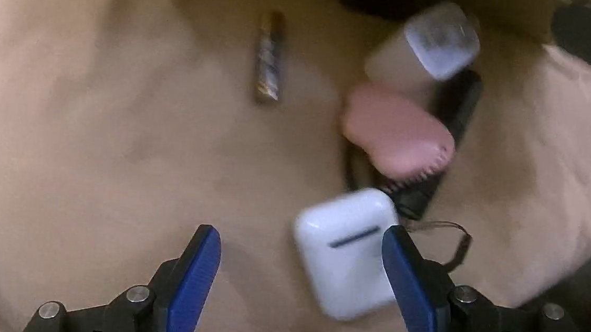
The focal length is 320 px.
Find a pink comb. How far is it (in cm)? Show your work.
Pixel: (396, 134)
Opposite edges: (348, 101), (442, 170)
Size in pixels = sqrt((442 - 348)**2 + (170 - 101)**2) = 117 px
True size ~ 5.2 cm
Distance = focal length * true size / size in pixels = 320 * 5.2 / 117 = 14.2 cm
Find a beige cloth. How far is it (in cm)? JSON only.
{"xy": [68, 129], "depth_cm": 11.9}
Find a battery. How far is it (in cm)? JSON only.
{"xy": [270, 62], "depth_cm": 13.8}
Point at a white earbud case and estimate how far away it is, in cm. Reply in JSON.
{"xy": [347, 252], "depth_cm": 12.3}
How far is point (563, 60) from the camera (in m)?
0.189
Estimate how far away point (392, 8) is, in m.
0.154
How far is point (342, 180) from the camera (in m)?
0.146
